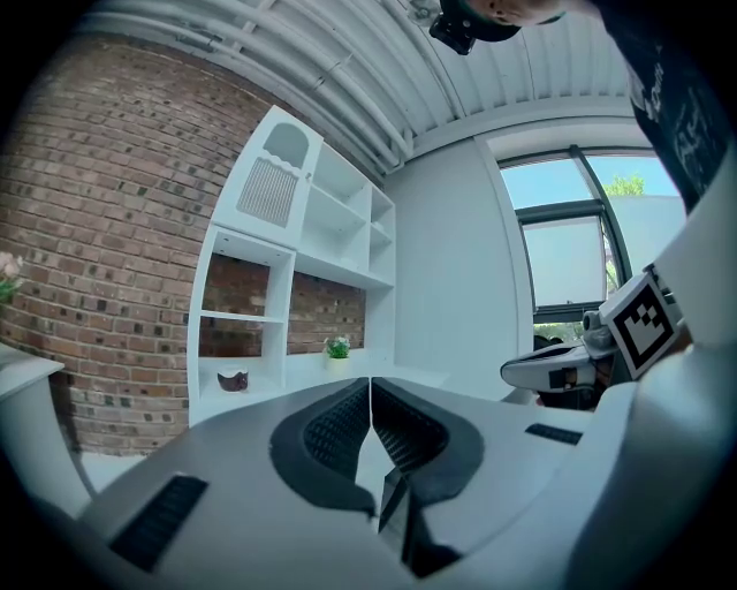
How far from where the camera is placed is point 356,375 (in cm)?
79.6

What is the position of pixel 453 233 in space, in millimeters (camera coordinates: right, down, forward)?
(636, -459, 1196)

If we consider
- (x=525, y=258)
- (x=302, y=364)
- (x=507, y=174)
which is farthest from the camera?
(x=507, y=174)

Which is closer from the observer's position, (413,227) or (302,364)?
(302,364)

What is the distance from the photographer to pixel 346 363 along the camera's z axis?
82.4 centimetres

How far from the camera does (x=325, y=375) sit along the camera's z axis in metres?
0.755

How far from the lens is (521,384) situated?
13.9 cm

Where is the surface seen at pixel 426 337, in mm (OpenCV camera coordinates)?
(418, 309, 1200)

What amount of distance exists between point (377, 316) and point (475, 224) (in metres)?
0.981

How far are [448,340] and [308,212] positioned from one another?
1176mm

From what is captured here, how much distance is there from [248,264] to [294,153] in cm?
53.4

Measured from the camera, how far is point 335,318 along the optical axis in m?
1.121

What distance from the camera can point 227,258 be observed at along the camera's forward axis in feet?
2.095

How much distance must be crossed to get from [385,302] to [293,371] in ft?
2.260

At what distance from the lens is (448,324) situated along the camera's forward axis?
3.692 feet

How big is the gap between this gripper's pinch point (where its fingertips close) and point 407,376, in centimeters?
80.3

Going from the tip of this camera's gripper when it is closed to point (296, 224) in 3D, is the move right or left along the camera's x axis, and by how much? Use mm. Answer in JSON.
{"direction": "left", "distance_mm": 271}

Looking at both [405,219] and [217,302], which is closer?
[217,302]

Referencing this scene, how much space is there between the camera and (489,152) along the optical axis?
1.059 meters

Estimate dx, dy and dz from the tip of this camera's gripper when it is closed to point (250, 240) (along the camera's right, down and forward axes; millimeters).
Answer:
(-375, -221, 358)

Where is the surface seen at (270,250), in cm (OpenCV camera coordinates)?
(-33.9, -15.0, 54.4)

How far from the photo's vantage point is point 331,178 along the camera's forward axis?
93.6 cm

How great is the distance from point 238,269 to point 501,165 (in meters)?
2.267

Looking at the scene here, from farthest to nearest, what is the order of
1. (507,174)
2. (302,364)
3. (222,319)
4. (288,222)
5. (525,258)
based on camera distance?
(507,174)
(525,258)
(302,364)
(222,319)
(288,222)

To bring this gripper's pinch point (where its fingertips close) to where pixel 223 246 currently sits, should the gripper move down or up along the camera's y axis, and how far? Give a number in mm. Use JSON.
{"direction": "up", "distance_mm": 219}

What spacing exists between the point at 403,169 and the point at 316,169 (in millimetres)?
1126

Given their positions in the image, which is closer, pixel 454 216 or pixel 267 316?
pixel 267 316
